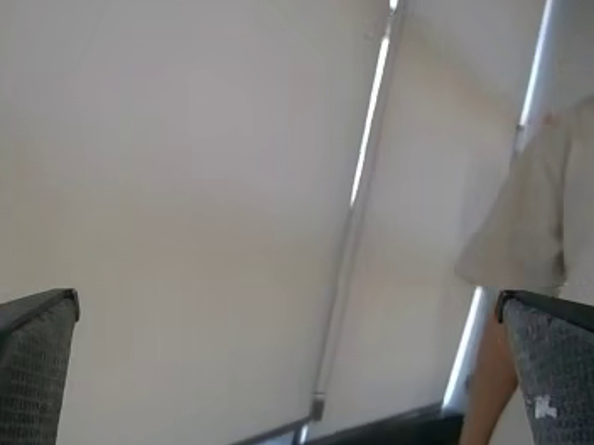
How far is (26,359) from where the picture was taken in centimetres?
7.9

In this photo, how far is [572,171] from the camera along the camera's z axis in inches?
36.97

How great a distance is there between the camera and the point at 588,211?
922mm

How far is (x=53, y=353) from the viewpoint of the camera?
0.09 meters

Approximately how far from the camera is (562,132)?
3.148 feet

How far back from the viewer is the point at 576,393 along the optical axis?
0.09 meters

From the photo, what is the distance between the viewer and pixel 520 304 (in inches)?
4.16

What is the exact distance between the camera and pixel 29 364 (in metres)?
0.08
